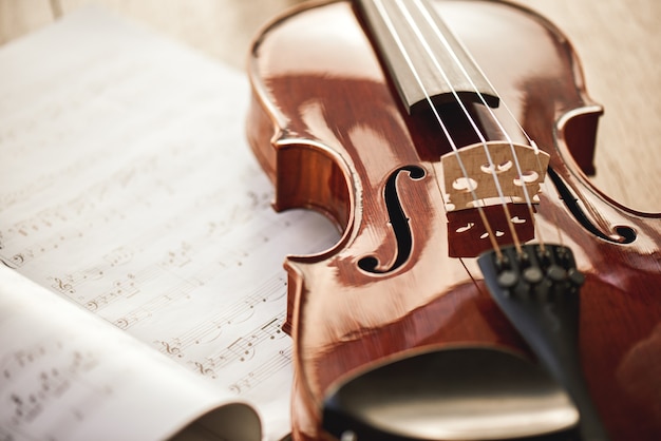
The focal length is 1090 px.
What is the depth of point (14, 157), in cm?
53.9
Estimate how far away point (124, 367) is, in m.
0.390
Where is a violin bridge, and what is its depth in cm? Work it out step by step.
Position in the image: (492, 174)
Edges: (444, 181), (547, 167)
Apparent size = sqrt((547 - 444)^2 + (181 - 167)^2) = 104 px
Physical size ≈ 4.0 cm
Depth = focal length * physical size / apparent size = 1090 * 4.0 / 104 = 41.9 cm
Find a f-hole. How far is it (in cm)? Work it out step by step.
Position in the image: (395, 223)
Edges: (383, 273), (408, 166)
Apparent size = sqrt((408 - 383)^2 + (273 - 166)^2) = 110 px
Physical size ≈ 4.2 cm
Depth = focal length * physical size / apparent size = 1090 * 4.2 / 110 = 41.6 cm
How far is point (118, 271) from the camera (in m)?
0.477
